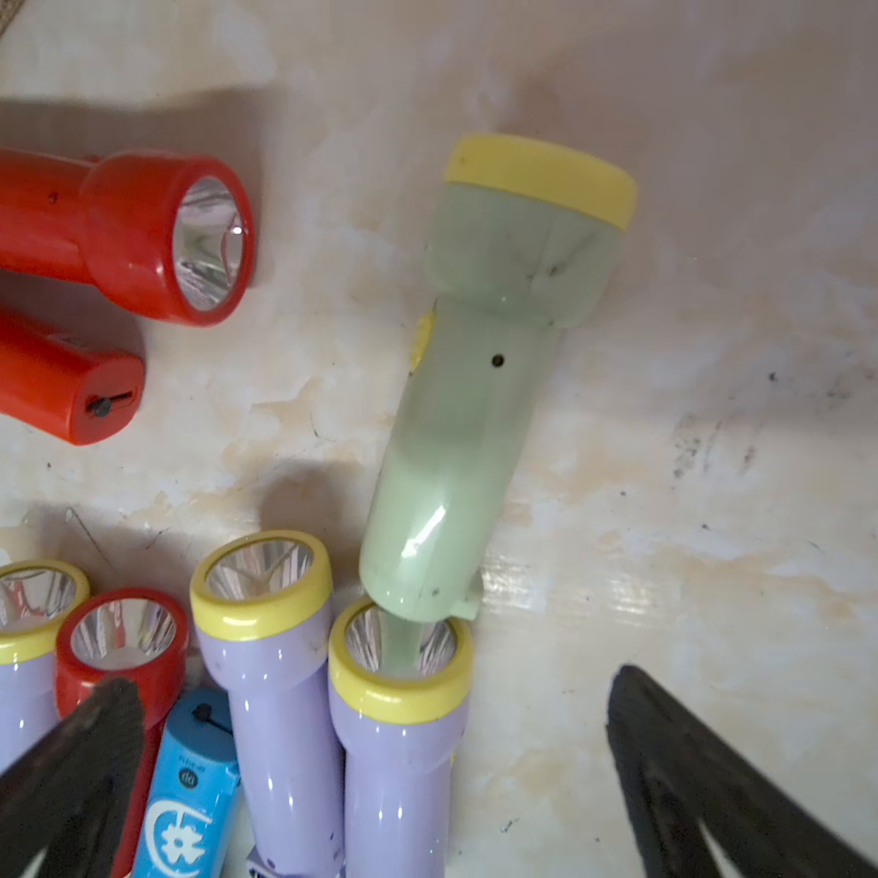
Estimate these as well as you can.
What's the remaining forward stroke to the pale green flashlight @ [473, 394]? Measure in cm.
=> Around 5.1 cm forward.
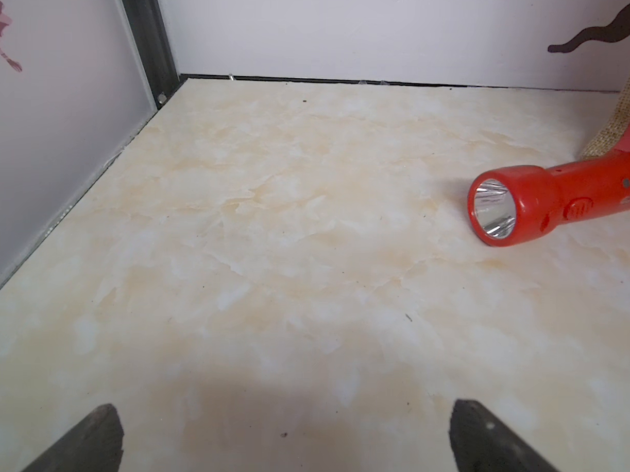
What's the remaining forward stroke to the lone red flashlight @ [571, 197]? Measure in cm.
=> Around 12.9 cm forward.
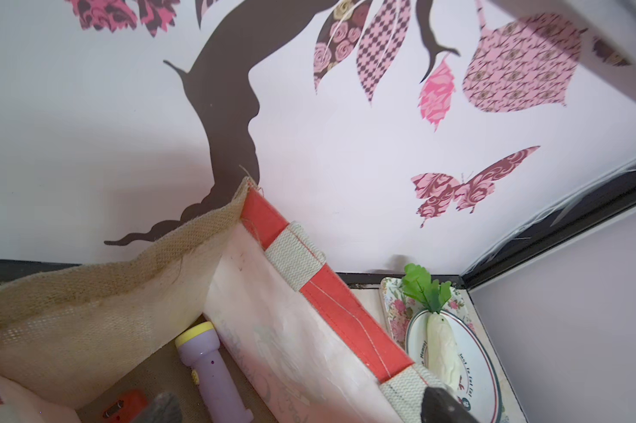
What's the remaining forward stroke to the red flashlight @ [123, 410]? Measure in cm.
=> Around 11.8 cm forward.
